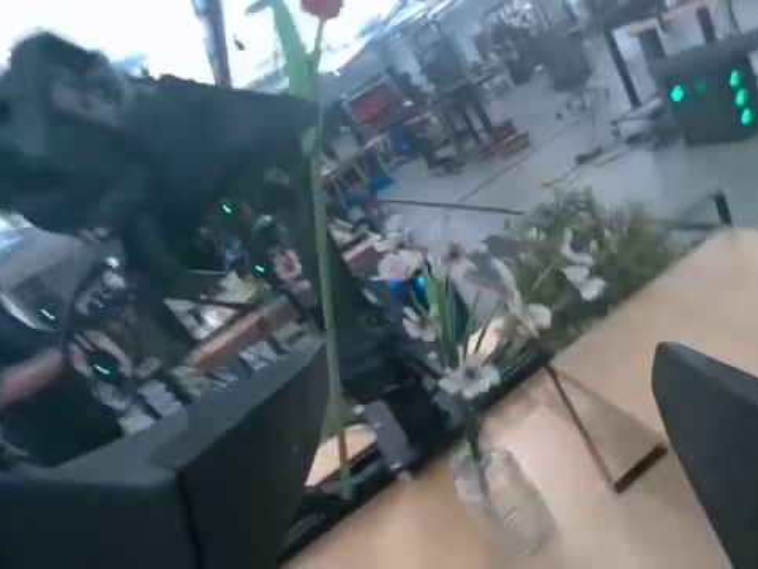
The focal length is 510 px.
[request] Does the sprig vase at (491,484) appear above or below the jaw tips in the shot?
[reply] below
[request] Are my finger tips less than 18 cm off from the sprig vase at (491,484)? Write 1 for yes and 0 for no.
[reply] 0
